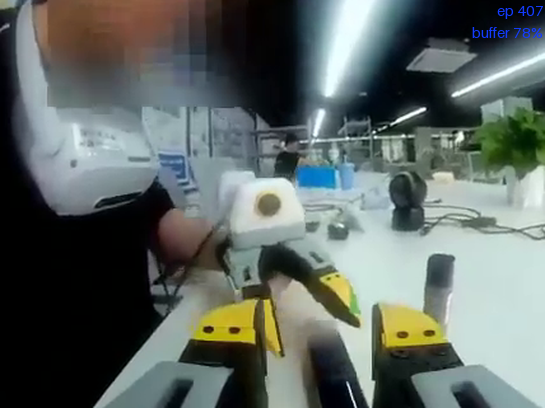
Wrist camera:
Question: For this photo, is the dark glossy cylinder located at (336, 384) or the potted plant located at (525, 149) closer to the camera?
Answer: the dark glossy cylinder

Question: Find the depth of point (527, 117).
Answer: 47.6 centimetres

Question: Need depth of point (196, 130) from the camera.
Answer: 352.7 centimetres

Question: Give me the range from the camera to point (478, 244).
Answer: 39.5 centimetres

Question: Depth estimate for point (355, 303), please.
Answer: 18.2 centimetres

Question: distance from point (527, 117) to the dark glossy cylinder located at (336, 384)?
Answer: 82.7 centimetres

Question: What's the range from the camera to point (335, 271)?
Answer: 21.3 centimetres

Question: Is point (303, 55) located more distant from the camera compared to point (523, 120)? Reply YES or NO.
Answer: YES

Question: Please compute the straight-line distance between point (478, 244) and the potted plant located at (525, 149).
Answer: 41.0 centimetres

